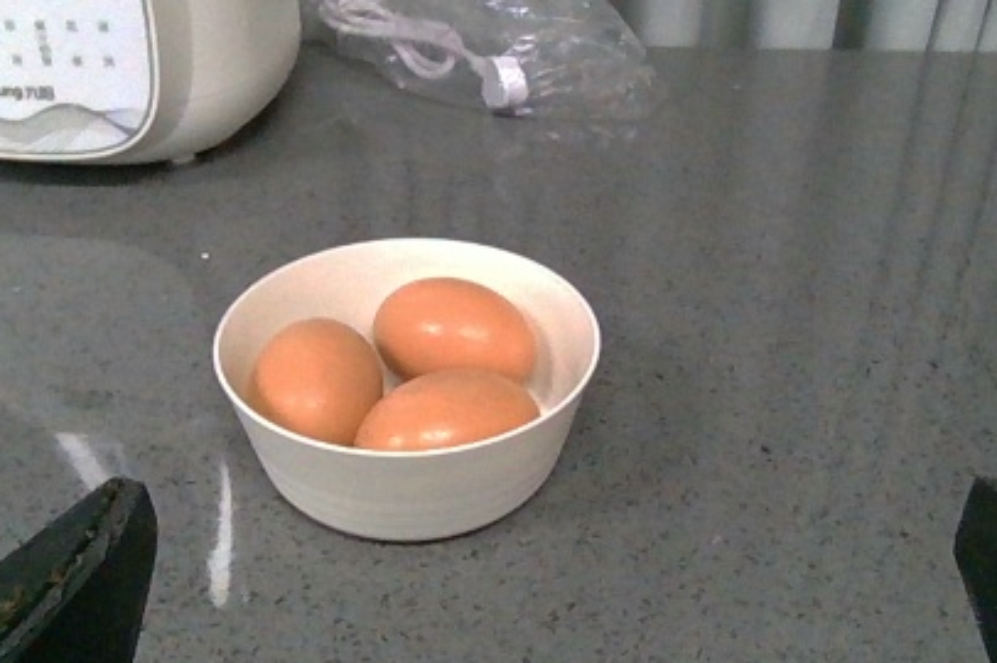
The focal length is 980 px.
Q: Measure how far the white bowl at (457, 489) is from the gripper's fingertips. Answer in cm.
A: ~17.0 centimetres.
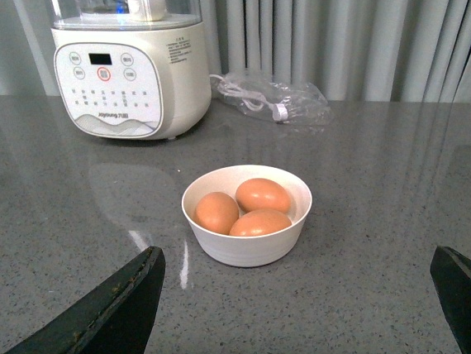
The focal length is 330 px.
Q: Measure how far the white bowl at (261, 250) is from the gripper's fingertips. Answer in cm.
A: ~17.2 centimetres.
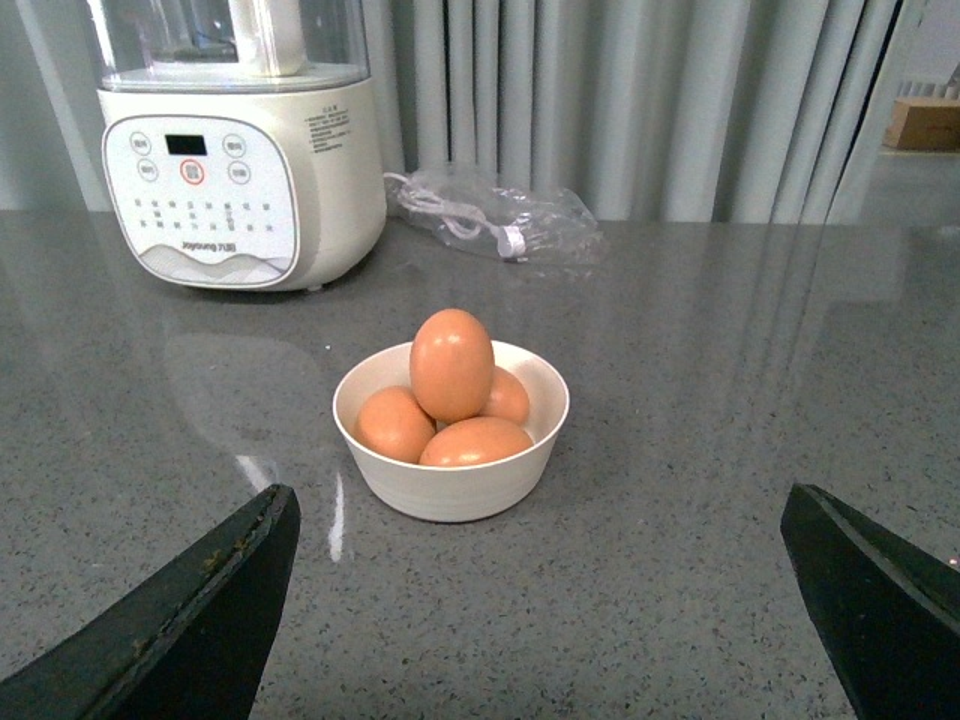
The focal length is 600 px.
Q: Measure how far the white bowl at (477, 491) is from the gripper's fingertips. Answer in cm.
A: ~17.1 centimetres.
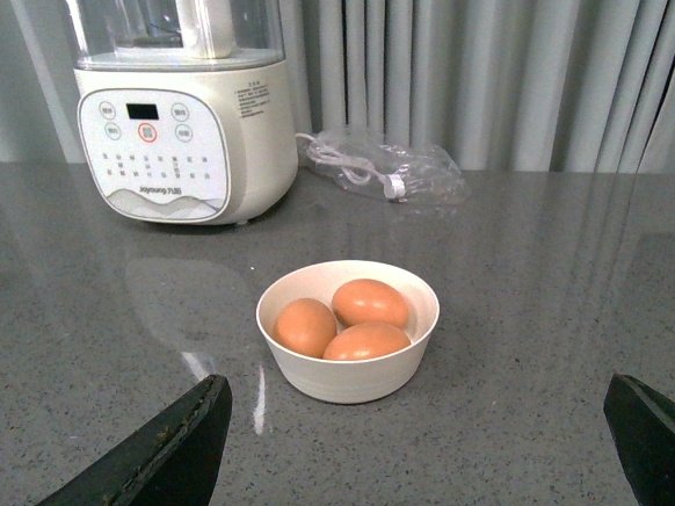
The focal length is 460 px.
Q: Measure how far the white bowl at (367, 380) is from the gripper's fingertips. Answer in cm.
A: ~17.1 centimetres.
